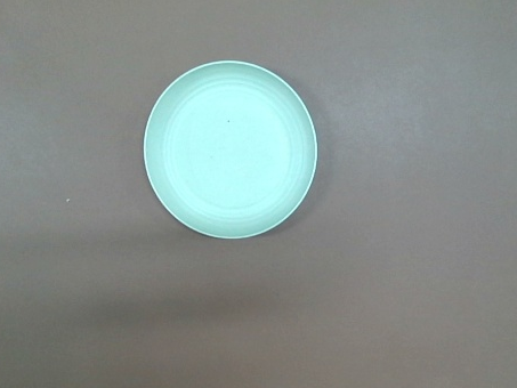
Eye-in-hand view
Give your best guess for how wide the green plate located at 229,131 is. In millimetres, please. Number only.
224
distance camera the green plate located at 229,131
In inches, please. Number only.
23.0
